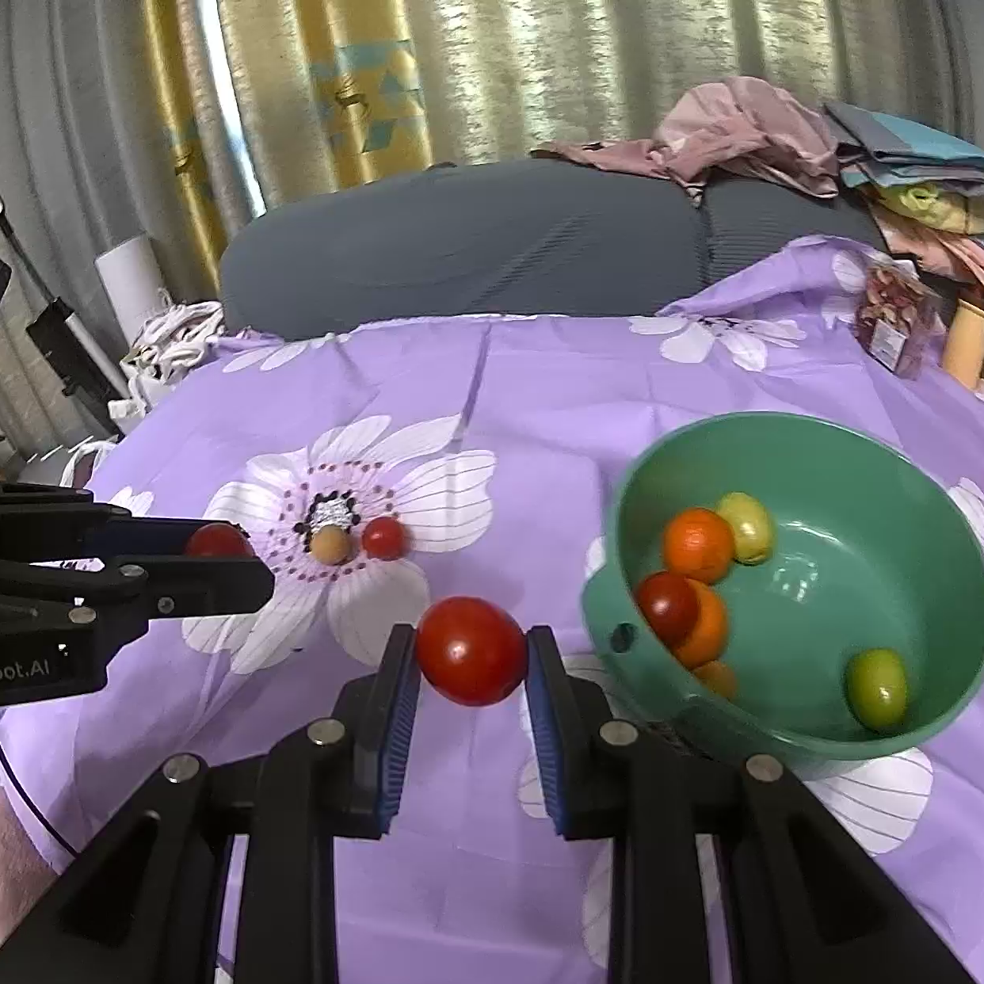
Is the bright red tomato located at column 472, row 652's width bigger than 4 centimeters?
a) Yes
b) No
b
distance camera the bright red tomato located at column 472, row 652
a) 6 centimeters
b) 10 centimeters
b
